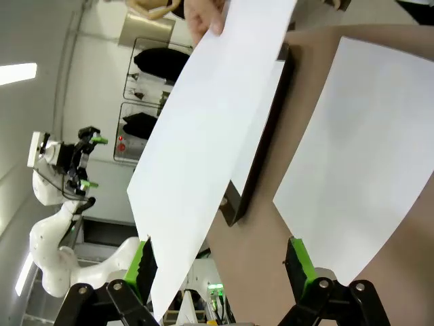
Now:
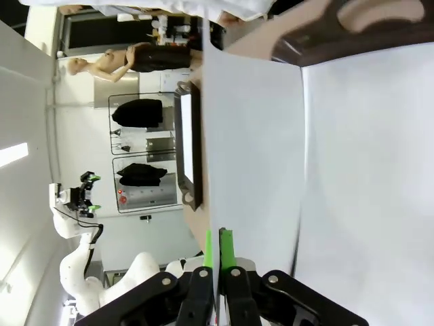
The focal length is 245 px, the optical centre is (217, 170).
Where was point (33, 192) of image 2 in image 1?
[30, 118]
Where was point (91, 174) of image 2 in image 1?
[95, 133]
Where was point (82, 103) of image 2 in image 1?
[107, 37]
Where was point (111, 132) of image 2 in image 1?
[128, 75]
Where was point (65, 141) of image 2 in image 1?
[78, 72]
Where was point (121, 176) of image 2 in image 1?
[125, 123]
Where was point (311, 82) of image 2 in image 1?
out of view
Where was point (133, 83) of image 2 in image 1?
[166, 30]
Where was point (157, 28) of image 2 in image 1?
out of view
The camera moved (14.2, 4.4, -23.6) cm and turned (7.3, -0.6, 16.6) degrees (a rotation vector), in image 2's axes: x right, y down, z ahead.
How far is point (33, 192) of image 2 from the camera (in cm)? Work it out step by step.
In image 1: (30, 118)
Lens distortion: too large to triangulate
Depth ≈ 294.9 cm
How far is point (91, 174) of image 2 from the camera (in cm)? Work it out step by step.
In image 1: (95, 133)
Lens distortion: too large to triangulate
Depth ≈ 71.3 cm
